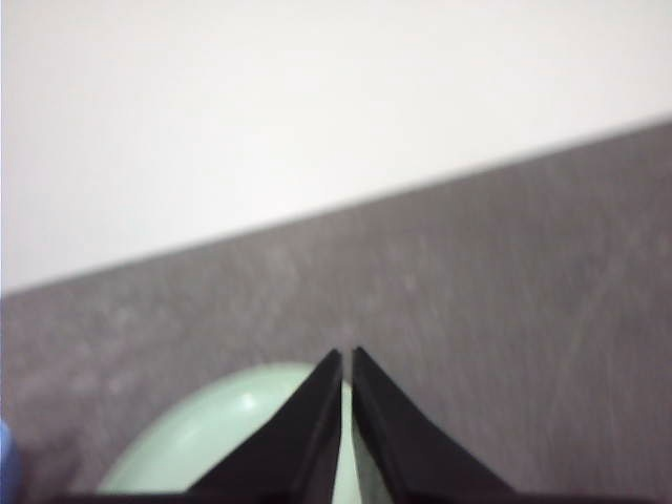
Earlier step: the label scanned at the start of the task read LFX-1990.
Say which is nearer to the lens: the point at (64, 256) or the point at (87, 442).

The point at (87, 442), by the look of it.

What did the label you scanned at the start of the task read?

It read LFX-1990.

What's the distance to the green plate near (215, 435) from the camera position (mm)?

The depth is 376 millimetres.

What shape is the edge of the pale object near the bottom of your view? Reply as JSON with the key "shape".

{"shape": "curved"}

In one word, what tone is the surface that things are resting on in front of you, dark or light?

Dark

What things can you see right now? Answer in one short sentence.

I can see a pale green plate-like object, part of something blue, a dark surface, a white area behind it and my black gripper.

